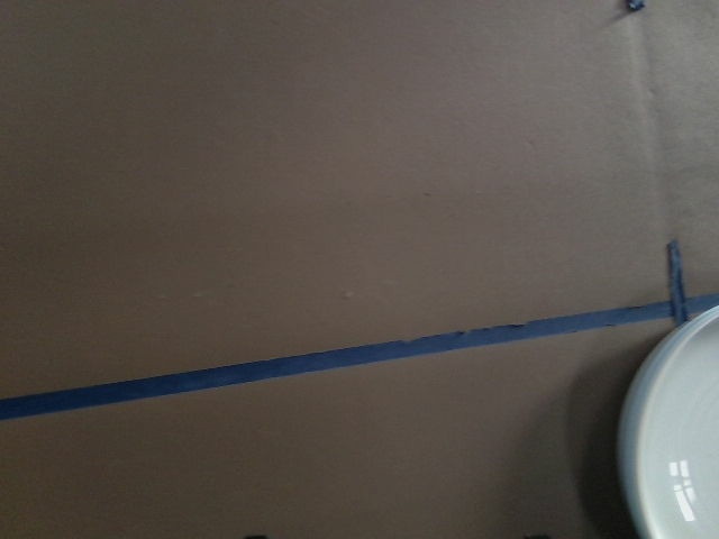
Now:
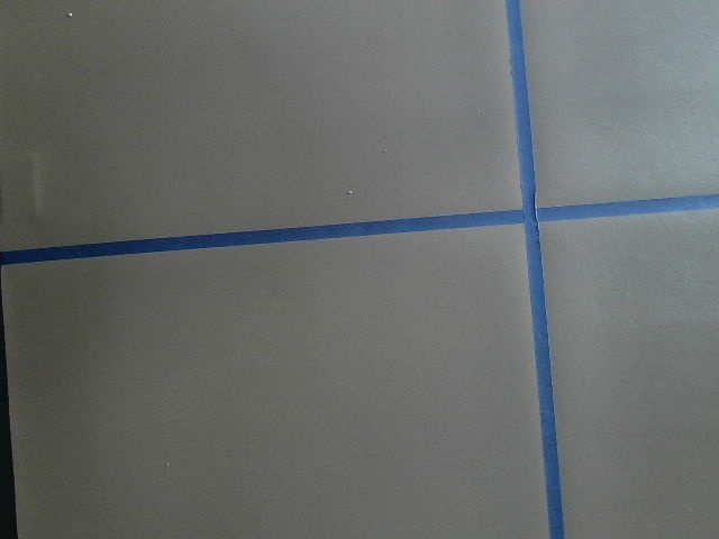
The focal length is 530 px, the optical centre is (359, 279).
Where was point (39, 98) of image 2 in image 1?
out of view
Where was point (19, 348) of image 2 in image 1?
out of view
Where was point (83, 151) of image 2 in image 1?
out of view
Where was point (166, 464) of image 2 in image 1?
out of view
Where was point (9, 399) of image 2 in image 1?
out of view
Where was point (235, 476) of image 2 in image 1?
out of view
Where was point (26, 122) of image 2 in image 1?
out of view
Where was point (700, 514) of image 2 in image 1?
out of view
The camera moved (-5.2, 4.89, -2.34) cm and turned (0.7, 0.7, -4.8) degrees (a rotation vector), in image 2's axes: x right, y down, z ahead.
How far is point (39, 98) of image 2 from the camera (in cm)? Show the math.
Same point in image 1: out of view, so can't triangulate
Depth by eye ≈ 39.7 cm
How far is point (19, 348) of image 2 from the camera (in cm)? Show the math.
Same point in image 1: out of view, so can't triangulate
Depth by eye ≈ 39.3 cm
